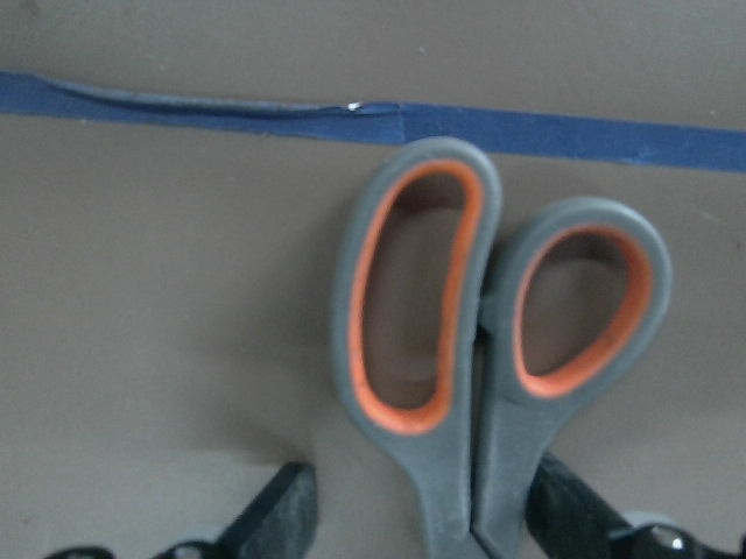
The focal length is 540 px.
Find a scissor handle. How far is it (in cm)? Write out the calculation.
Position in the image: (426, 437)
Edges: (331, 336), (471, 350)
Span in pixels = √((471 − 331)² + (350 − 336)²) = 141 px
Physical span ≈ 3.5 cm
Depth = focal length × physical span ÷ span in pixels = 540 × 3.5 ÷ 141 = 13.4 cm
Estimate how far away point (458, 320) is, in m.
0.13
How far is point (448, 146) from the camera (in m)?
0.13
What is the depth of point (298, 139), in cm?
12.8
